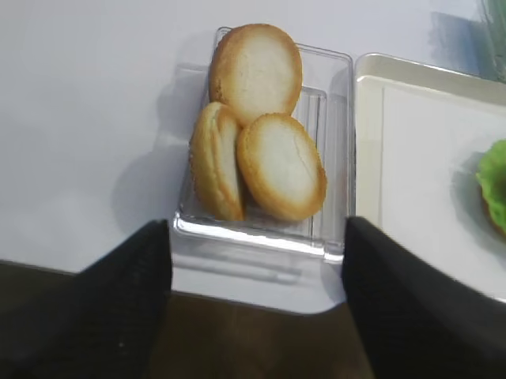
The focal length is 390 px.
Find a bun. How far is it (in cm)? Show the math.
Location: (278, 158)
Opposite edges: (258, 118), (307, 217)
Apparent span = sqrt((307 - 258)**2 + (217 - 118)**2) = 110 px
True span ~ 9.0 cm
Distance from the camera = focal length * true span / apparent span = 390 * 9.0 / 110 = 31.9 cm
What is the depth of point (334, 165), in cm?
37.7
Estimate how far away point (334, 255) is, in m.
0.319
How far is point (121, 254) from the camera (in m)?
0.093
